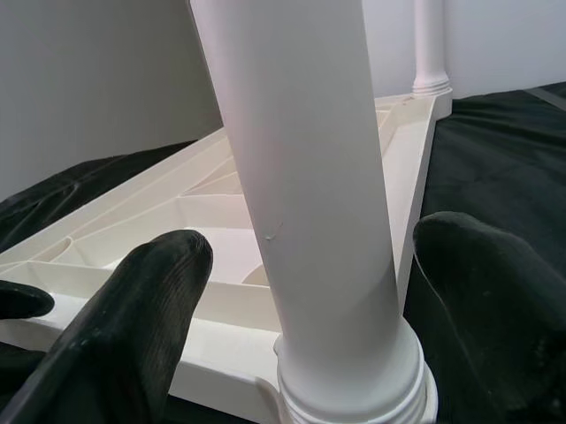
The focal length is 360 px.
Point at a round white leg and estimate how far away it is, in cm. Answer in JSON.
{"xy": [302, 176], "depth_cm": 7.7}
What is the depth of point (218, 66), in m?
0.076
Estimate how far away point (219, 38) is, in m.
0.073
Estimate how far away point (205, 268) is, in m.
0.094
